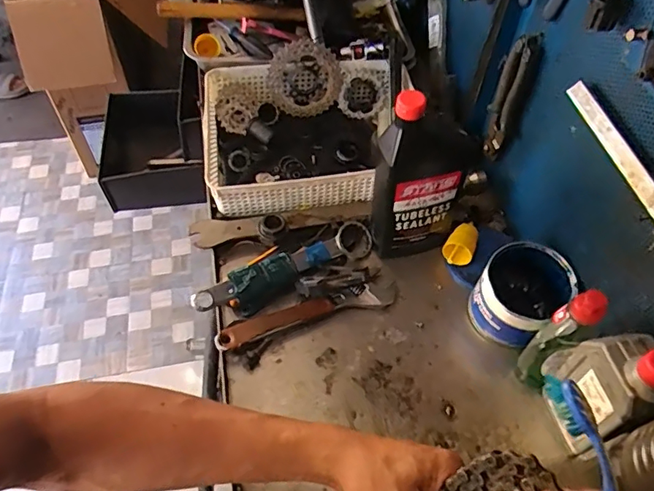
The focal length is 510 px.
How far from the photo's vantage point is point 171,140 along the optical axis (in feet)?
4.344

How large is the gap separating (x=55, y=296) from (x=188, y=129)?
2.967ft

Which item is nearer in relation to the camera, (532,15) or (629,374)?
(629,374)

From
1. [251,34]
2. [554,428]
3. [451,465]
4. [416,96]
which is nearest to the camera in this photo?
[451,465]

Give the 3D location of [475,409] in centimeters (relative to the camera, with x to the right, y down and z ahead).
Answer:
(17.4, 19.2, 59.9)

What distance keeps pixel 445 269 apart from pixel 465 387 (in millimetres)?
161

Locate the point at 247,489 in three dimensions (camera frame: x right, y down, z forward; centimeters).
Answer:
(-8.3, 25.3, 53.1)

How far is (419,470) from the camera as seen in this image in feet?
1.202

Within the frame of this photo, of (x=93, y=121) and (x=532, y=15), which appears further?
(x=93, y=121)

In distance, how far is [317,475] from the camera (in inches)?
15.15

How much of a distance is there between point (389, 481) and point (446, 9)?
74.0cm

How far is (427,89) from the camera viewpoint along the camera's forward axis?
91.0 cm

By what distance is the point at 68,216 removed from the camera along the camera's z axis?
184.7cm

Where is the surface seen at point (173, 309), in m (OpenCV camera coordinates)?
(-0.497, 0.208, 1.647)

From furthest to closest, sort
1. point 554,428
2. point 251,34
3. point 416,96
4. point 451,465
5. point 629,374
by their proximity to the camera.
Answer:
1. point 251,34
2. point 554,428
3. point 416,96
4. point 629,374
5. point 451,465

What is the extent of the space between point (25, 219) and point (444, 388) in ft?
5.741

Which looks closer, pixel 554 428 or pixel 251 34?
pixel 554 428

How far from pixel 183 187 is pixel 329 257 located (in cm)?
66.4

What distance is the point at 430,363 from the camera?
0.633 metres

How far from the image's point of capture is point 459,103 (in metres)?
0.814

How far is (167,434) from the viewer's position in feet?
1.250

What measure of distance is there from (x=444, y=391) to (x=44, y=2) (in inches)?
60.16

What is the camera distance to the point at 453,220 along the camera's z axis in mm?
732
